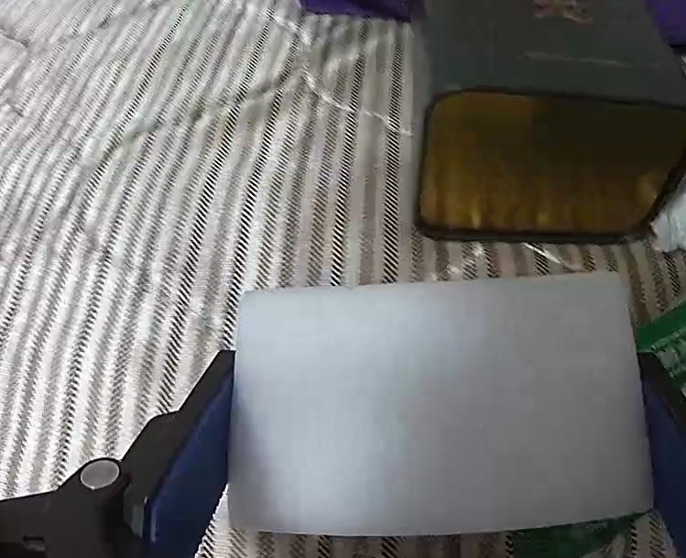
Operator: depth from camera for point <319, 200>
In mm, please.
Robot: 187 millimeters
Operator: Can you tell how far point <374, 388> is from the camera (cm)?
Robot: 10.3 centimeters
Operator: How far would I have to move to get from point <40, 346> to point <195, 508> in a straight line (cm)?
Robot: 10.7 centimeters
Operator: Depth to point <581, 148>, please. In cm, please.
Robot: 13.7 centimeters
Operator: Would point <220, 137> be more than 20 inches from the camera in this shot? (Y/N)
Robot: N
